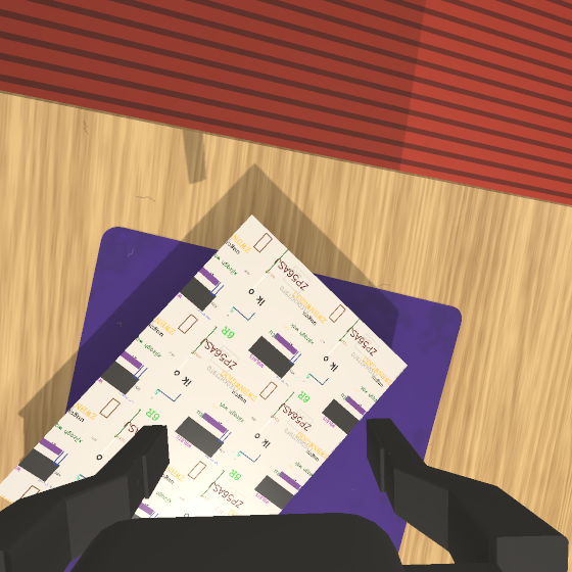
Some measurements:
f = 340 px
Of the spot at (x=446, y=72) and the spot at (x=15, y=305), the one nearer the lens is the spot at (x=15, y=305).
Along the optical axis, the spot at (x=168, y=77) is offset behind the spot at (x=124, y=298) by 0.742 m.
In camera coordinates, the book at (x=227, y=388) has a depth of 0.187 m.
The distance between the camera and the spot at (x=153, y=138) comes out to 0.187 m.
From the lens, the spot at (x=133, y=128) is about 0.185 m away.
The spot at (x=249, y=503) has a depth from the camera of 0.197 m.
